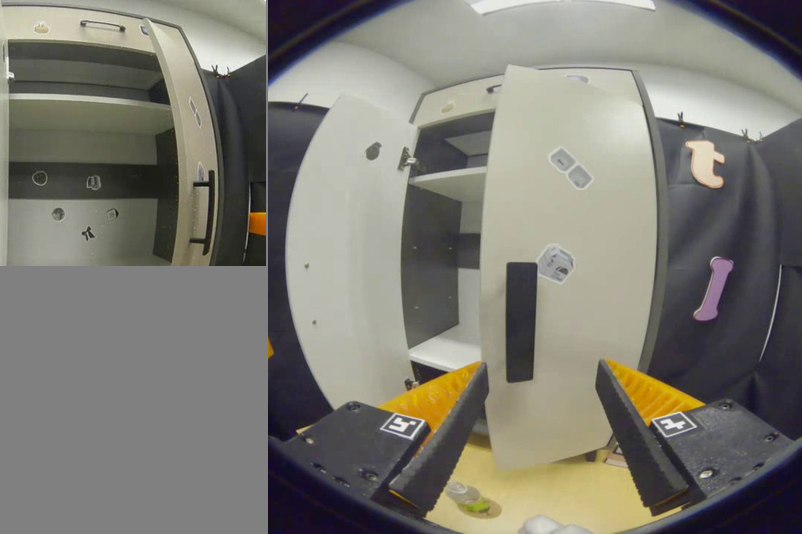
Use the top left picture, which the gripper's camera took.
(1) Which one is less deep in the scene, the point at (191, 111) or the point at (124, 247)?
Solution: point at (191, 111)
(2) Which one is less deep in the scene, the point at (88, 234) or the point at (161, 102)?
Solution: point at (88, 234)
(3) Which one is less deep in the scene, the point at (157, 243) or the point at (42, 61)?
Solution: point at (42, 61)
(4) Can you tell if the point at (66, 178) is more than 0.3 m away from the camera? Reply YES or NO.
Solution: YES
